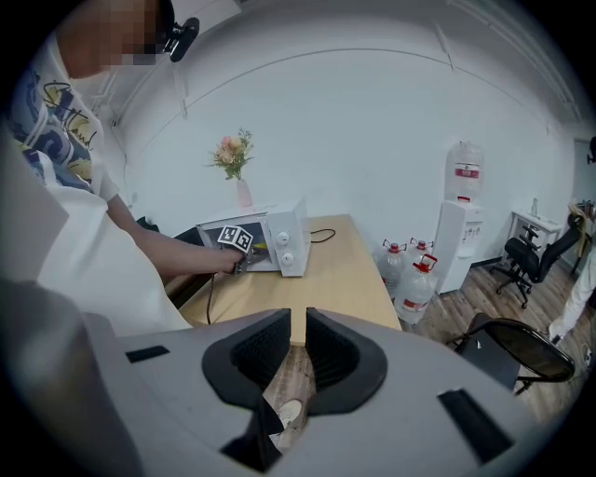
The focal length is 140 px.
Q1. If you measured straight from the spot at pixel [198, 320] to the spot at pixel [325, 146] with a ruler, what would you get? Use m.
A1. 1.203

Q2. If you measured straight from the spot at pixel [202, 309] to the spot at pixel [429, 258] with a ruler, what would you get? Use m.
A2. 1.295

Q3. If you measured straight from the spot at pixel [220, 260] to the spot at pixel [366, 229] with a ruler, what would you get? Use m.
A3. 1.069

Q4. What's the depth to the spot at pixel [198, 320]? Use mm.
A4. 369

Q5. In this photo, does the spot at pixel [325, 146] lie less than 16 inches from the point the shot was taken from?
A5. No.

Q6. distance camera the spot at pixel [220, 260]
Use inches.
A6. 15.4

